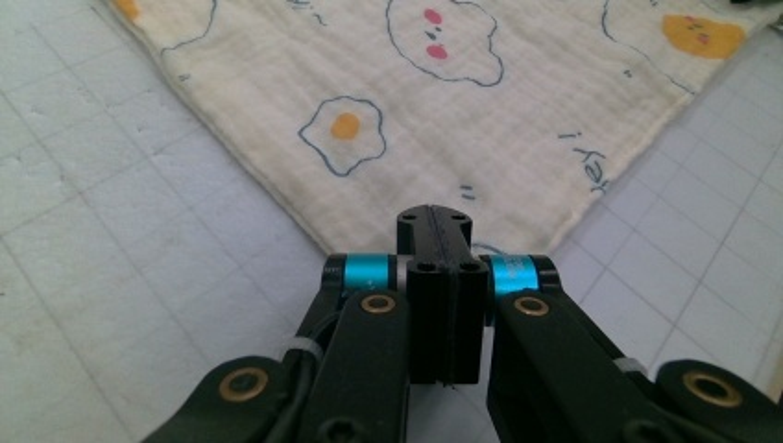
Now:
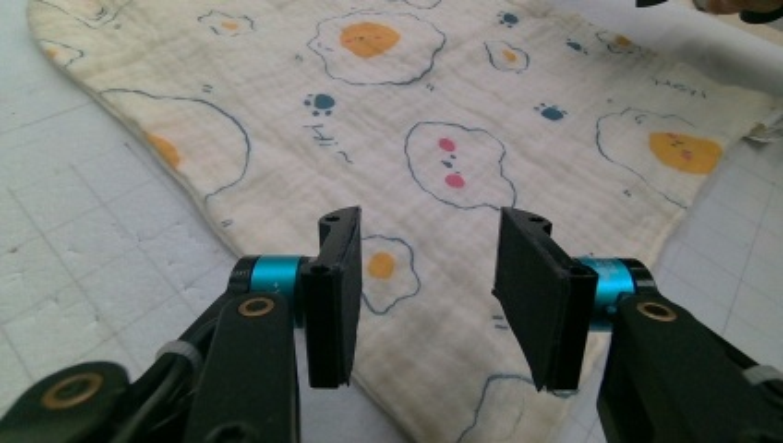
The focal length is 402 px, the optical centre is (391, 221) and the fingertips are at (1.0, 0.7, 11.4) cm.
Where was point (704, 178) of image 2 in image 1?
[720, 63]
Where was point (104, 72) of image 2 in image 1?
out of view
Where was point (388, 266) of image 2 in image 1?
[352, 127]
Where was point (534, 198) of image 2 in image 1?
[523, 75]
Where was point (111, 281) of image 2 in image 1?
[77, 143]
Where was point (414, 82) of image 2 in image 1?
out of view
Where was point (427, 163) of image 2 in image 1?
[409, 30]
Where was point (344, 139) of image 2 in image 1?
[320, 2]
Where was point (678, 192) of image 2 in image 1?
[687, 77]
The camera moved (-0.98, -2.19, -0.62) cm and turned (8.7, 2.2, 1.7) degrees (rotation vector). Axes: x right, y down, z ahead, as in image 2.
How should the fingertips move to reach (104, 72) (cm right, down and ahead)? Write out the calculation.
Same point in image 1: out of view, so can't triangulate
Depth by eye ≈ 18.2 cm
Right of the camera = (x - centre x) * depth / focal length = (104 - 391) * 18.2 / 402 = -13.0 cm
Down from the camera = (y - centre y) * depth / focal length = (72 - 221) * 18.2 / 402 = -6.7 cm
Offset = (right, down, depth) - fingertips = (-13.0, -6.7, 18.2) - (1.0, 0.7, 11.4) = (-14.0, -7.4, 6.8) cm
Between the fingers? no
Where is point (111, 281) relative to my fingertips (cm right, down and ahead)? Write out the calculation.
Same point in image 1: (77, 143)
Lens distortion: small
Corrected for the turn = (77, 143) rotated by (-8.7, -2.2, -1.7) degrees = (55, 213)
Disparity in y = 213 - 281 = -68 px
Pixels from centre = 213 - 221 = -8 px
Depth = (focal length * move down - pixels from centre * move ahead) / disparity = (402 * (-2.19) - (-8) * (-0.62)) / (-68) = (-880.38 - 4.96) / (-68) = -885.34 / (-68) = 13.0 cm
Right of the camera ≈ -9.2 cm
Down from the camera ≈ 2.0 cm
Offset = (right, down, depth) - fingertips = (-9.2, 2.0, 13.0) - (1.0, 0.7, 11.4) = (-10.2, 1.3, 1.6) cm
Between the fingers? no
